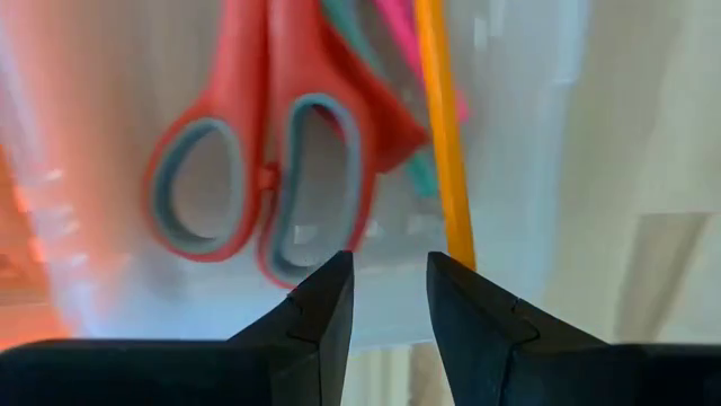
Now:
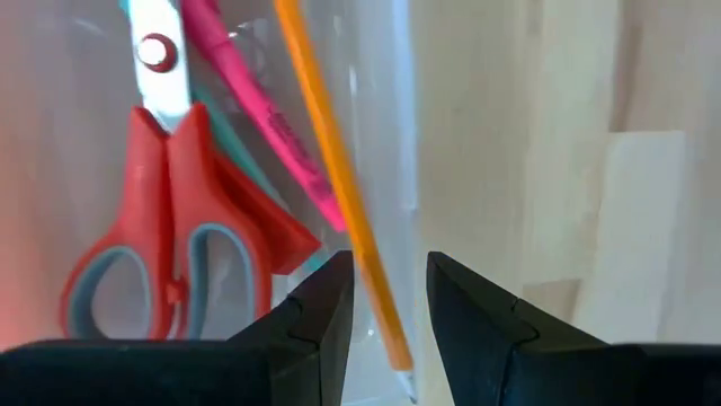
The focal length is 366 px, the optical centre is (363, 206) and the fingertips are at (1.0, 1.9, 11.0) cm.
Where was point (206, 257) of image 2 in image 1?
[303, 137]
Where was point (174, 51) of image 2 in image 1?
out of view
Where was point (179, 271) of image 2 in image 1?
[273, 154]
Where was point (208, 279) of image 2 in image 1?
[303, 162]
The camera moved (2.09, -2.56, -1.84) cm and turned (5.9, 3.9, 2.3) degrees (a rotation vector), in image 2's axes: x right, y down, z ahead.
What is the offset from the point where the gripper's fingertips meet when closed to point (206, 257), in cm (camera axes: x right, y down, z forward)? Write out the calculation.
Same point in image 1: (303, 137)
Lens distortion: small
Without the rotation = (303, 137) rotated by (-5.9, -3.9, -2.3) degrees = (276, 178)
Shift in y = 178 - 257 = -79 px
Pixels from centre = 178 - 206 = -28 px
Depth = (focal length · move down - pixels from centre · move ahead) / shift = (366 · (-2.56) - (-28) · (-1.84)) / (-79) = (-936.96 - 51.52) / (-79) = -988.48 / (-79) = 12.5 cm
Right of the camera = (x - centre x) · depth / focal length = (206 - 363) · 12.5 / 366 = -5.4 cm
Down from the camera = (y - centre y) · depth / focal length = (257 - 206) · 12.5 / 366 = 1.7 cm
From the fingertips = (right, down, depth) - fingertips = (-5.4, 1.7, 12.5) - (1.0, 1.9, 11.0) = (-6.4, -0.2, 1.5) cm
Between the fingers? no
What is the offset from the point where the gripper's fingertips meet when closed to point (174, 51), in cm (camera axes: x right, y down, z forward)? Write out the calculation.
Same point in image 1: out of view, so can't triangulate
Depth by eye ≈ 10.7 cm
Right of the camera = (x - centre x) · depth / focal length = (174 - 363) · 10.7 / 366 = -5.5 cm
Down from the camera = (y - centre y) · depth / focal length = (51 - 206) · 10.7 / 366 = -4.5 cm
From the fingertips = (right, down, depth) - fingertips = (-5.5, -4.5, 10.7) - (1.0, 1.9, 11.0) = (-6.5, -6.4, -0.3) cm
Between the fingers? no
